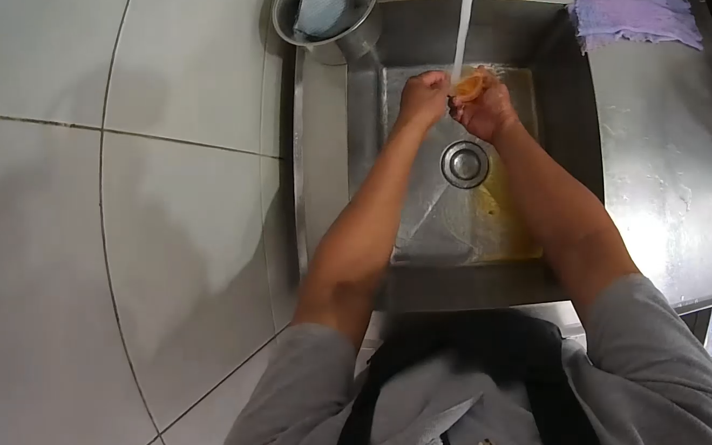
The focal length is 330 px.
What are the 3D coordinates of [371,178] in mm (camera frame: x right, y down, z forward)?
(19, -54, 408)

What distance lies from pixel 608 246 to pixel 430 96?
11.88 inches

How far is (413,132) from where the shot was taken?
418 mm

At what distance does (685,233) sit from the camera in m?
0.38

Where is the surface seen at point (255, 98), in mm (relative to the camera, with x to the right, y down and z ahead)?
(-167, -194, 490)

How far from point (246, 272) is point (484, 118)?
42.2 cm

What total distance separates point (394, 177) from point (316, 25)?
0.28 m

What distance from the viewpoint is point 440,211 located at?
776mm

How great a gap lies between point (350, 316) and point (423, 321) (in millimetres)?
192

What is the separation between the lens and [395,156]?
1.349 feet

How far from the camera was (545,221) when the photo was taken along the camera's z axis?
325mm

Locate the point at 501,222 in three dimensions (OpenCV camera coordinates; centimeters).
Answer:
(35.0, 0.1, 74.9)

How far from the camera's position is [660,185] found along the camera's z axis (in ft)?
1.26

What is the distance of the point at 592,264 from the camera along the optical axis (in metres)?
0.26

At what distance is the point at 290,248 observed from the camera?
579mm

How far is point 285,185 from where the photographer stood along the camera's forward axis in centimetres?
58.5
